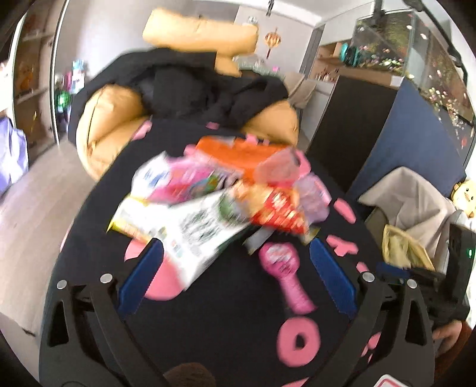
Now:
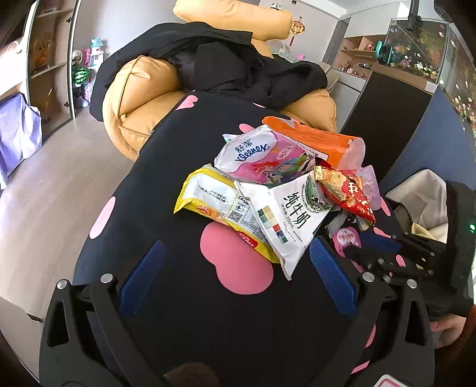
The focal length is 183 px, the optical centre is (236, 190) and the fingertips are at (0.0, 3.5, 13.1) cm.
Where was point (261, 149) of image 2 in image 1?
[166, 174]
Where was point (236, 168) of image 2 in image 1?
[151, 193]
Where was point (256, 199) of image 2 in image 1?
[159, 219]
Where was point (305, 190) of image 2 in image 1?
[218, 208]
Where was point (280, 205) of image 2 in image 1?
[179, 224]
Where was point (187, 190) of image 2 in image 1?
[116, 213]
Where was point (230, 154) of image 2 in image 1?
[140, 183]
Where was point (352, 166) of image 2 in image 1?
[280, 178]
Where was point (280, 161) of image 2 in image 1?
[189, 183]
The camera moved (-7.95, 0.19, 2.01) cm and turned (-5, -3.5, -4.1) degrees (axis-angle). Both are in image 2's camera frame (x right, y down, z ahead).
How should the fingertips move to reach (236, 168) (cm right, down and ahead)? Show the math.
Match in image 1: (151, 193)
Lens distortion: too large to triangulate
Estimated depth ≈ 15.9 cm
Right of the camera = (x - centre x) × depth / focal length = (236 - 236) × 15.9 / 183 = 0.0 cm
Down from the camera = (y - centre y) × depth / focal length = (168 - 190) × 15.9 / 183 = -1.9 cm
Offset = (right, down, depth) - fingertips = (0.0, -1.9, 15.9) - (0.0, 3.5, 13.1) = (0.0, -5.4, 2.8) cm
Would closing now pinch that exact spot? no
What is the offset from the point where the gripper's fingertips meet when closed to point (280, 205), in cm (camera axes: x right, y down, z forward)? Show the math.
Match in image 1: (179, 224)
Lens distortion: small
Corrected for the turn = (179, 224) rotated by (5, 3.5, 4.1) degrees = (190, 204)
Shift in x = 190 - 280 = -90 px
Pixels from centre = 190 - 236 = -46 px
Depth = (focal length × move right - pixels from centre × move ahead) / shift = (183 × (-7.95) - (-46) × 2.01) / (-90) = (-1454.85 - (-92.46)) / (-90) = -1362.39 / (-90) = 15.1 cm
Right of the camera ≈ 3.8 cm
Down from the camera ≈ 1.3 cm
Offset = (right, down, depth) - fingertips = (3.8, 1.3, 15.1) - (0.0, 3.5, 13.1) = (3.8, -2.2, 2.0) cm
Would closing now pinch that exact spot? no
